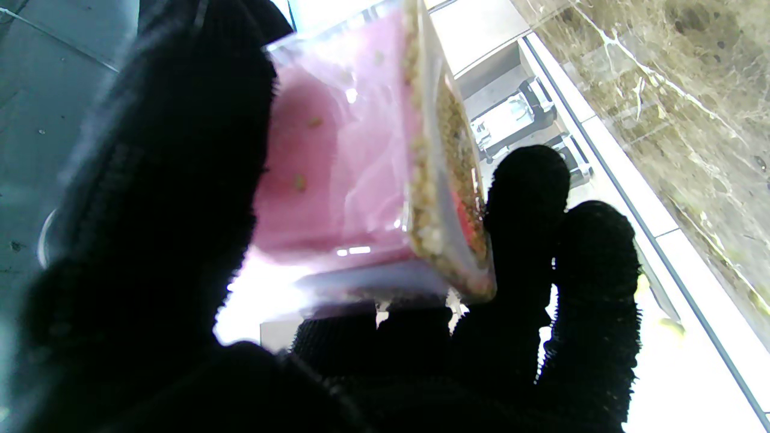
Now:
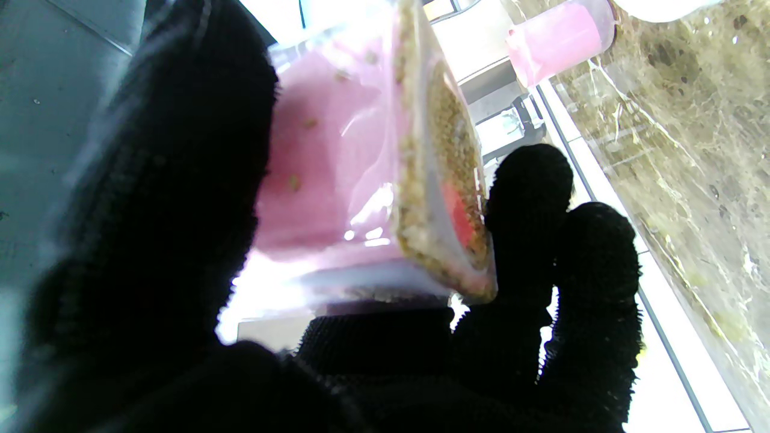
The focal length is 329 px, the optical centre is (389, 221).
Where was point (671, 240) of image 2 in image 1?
[707, 217]
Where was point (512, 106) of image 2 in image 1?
[519, 91]
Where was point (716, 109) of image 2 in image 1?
[762, 74]
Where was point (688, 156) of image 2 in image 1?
[727, 127]
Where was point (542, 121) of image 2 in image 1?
[552, 104]
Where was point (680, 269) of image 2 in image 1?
[719, 246]
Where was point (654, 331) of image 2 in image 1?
[690, 310]
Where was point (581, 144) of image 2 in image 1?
[596, 124]
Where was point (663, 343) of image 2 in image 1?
[701, 323]
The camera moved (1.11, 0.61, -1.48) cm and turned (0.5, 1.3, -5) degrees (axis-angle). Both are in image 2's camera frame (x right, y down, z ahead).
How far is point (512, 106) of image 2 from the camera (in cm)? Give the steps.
Match in image 1: (519, 91)
Lens distortion: small
Without the rotation = (519, 91) rotated by (-0.5, -1.3, 5) degrees = (521, 107)
Shift in x = 521 - 512 = 9 px, too small to triangulate
Estimated depth ≈ 75.2 cm
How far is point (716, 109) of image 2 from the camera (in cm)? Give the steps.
Match in image 1: (762, 74)
Lens distortion: too large to triangulate
Estimated depth ≈ 21.5 cm
